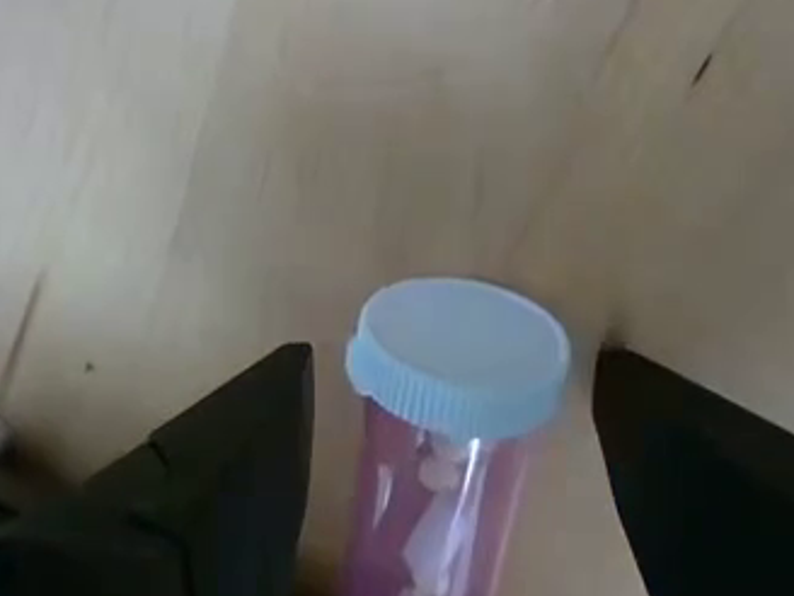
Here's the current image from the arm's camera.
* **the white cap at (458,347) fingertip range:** 1 centimetre
